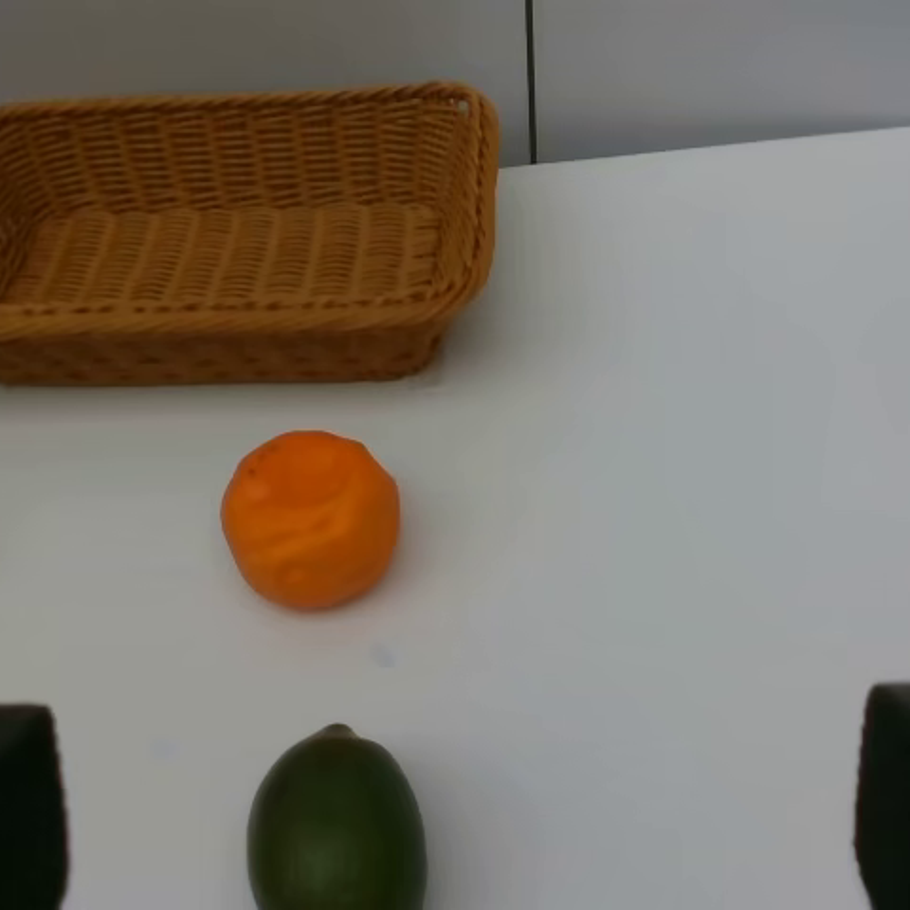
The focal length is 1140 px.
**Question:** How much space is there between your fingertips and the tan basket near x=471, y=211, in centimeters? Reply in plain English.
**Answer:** 44.0cm, roughly.

